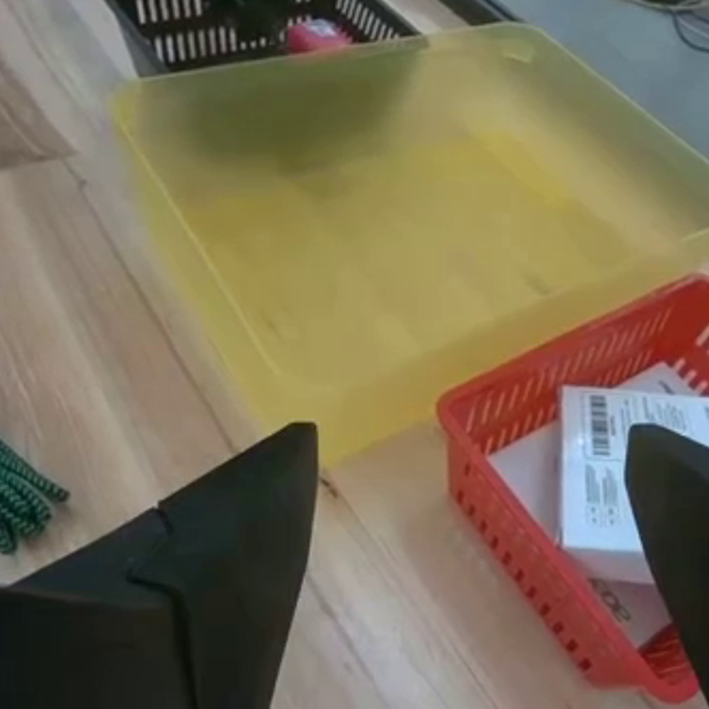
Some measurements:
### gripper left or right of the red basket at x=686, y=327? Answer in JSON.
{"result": "left"}

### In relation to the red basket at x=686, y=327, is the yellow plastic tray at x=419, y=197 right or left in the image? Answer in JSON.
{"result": "left"}

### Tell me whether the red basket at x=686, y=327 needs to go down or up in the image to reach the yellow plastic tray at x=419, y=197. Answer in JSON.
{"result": "up"}

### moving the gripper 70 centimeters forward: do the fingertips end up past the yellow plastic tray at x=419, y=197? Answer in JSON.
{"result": true}

